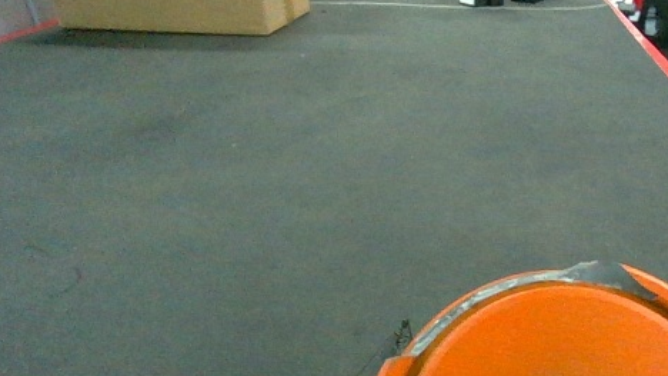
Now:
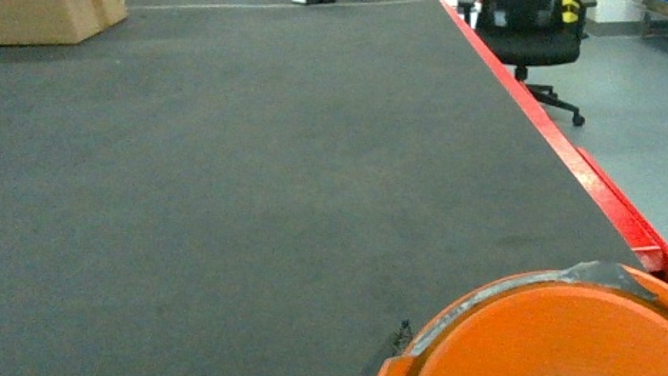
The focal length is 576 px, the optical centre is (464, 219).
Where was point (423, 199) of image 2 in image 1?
[623, 237]
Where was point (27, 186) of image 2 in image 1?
[228, 177]
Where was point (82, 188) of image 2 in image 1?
[276, 183]
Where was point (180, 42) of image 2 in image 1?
[358, 39]
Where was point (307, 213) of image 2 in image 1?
[498, 239]
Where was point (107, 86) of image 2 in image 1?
[294, 79]
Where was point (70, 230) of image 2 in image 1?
[267, 229]
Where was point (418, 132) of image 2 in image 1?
[607, 156]
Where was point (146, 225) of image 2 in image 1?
[337, 232]
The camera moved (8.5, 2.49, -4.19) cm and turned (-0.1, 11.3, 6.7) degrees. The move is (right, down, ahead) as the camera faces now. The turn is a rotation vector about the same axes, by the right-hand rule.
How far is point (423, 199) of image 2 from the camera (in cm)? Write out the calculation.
Match in image 1: (623, 237)
Lens distortion: small
Corrected for the turn = (623, 237) rotated by (0.1, -11.3, -6.7) degrees = (507, 224)
Disparity in x = 507 − 423 = 84 px
Pixels from centre = 507 − 464 = 43 px
Depth = (focal length × move right − pixels from centre × move ahead) / disparity = (576 × 8.5 − 43 × (-4.19)) / 84 = (4896 − (-180.17)) / 84 = 5076.17 / 84 = 60.4 cm
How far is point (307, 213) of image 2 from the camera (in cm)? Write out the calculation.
Match in image 1: (498, 239)
Lens distortion: small
Corrected for the turn = (498, 239) rotated by (0.1, -11.3, -6.7) degrees = (386, 241)
Disparity in x = 386 − 307 = 79 px
Pixels from centre = 386 − 464 = -78 px
Depth = (focal length × move right − pixels from centre × move ahead) / disparity = (576 × 8.5 − (-78) × (-4.19)) / 79 = (4896 − 326.82) / 79 = 4569.18 / 79 = 57.8 cm
